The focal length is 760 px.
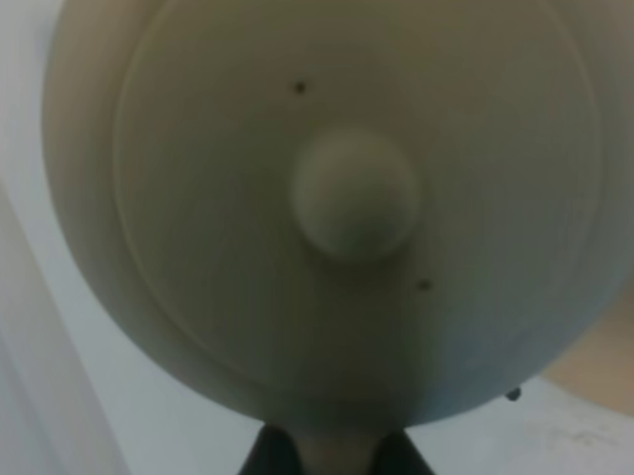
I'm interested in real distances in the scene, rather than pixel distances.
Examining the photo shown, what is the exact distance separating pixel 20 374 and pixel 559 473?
22.0 centimetres

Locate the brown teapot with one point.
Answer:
(355, 198)

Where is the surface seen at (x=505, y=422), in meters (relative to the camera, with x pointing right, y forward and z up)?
(0.060, 0.245, -0.060)

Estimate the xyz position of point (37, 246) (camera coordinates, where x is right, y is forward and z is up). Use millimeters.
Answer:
(-108, 293, -4)

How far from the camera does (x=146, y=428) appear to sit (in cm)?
32.0

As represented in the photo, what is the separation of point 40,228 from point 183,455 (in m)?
0.11

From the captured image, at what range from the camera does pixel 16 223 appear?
0.29 meters

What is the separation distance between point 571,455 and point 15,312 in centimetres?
22.0

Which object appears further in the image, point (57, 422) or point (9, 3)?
point (57, 422)

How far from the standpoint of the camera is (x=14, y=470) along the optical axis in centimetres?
33.5

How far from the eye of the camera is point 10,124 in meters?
0.27

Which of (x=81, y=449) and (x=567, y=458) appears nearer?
(x=567, y=458)

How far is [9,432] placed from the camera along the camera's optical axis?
0.33 m

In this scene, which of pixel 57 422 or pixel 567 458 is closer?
pixel 567 458

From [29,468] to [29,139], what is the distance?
6.14 inches

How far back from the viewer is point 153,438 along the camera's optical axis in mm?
321

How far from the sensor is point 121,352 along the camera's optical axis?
302mm

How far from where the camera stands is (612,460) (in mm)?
230
